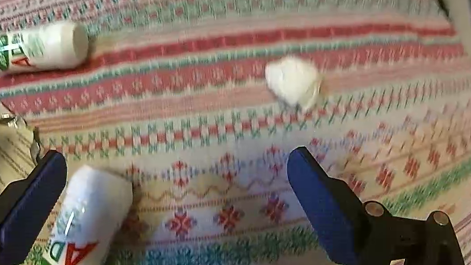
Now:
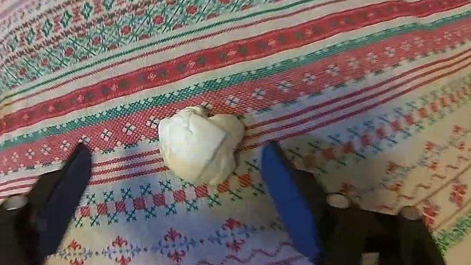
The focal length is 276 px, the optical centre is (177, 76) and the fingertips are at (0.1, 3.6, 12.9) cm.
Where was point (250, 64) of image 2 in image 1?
[320, 42]
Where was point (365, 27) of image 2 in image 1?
[387, 35]
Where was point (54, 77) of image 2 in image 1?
[165, 28]
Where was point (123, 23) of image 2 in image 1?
out of view
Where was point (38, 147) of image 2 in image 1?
[148, 79]
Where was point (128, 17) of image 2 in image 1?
out of view
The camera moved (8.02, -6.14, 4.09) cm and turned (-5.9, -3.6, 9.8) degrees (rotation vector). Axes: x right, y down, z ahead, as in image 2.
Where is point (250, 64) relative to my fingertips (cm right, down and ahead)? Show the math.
Same point in image 1: (320, 42)
Lens distortion: too large to triangulate
Estimated depth ≈ 14.7 cm
Right of the camera = (x - centre x) · depth / focal length = (250 - 177) · 14.7 / 276 = 3.9 cm
Down from the camera = (y - centre y) · depth / focal length = (64 - 76) · 14.7 / 276 = -0.6 cm
Offset = (right, down, depth) - fingertips = (3.9, -0.6, 14.7) - (0.1, 3.6, 12.9) = (3.8, -4.2, 1.8) cm
Between the fingers? no
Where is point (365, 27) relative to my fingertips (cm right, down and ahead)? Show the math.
Same point in image 1: (387, 35)
Lens distortion: too large to triangulate
Estimated depth ≈ 13.8 cm
Right of the camera ≈ 11.5 cm
Down from the camera ≈ -3.0 cm
Offset = (right, down, depth) - fingertips = (11.5, -3.0, 13.8) - (0.1, 3.6, 12.9) = (11.4, -6.6, 0.9) cm
Between the fingers? no
